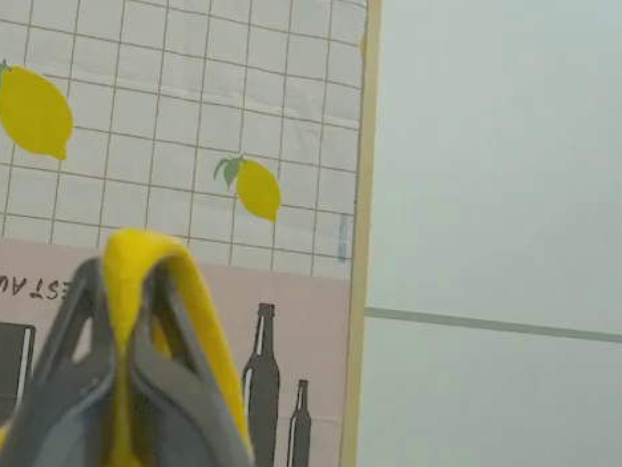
Depth estimate for point [427, 8], please. Round it.
=> Around 1.03 meters
how much further is point [589, 139] than point [43, 15] from the cam
Round it.
=> Around 0.55 meters
I want to know how far the plain white panel at pixel [602, 177] is from the camera. Round it.
=> Around 1.16 meters
What distance is point [432, 79] from the camera at? Round it.
=> Around 1.03 meters
What's the depth to point [473, 222]? Round it.
=> Around 1.04 meters
Camera distance of point [3, 201]? Round it.
=> Around 0.57 meters
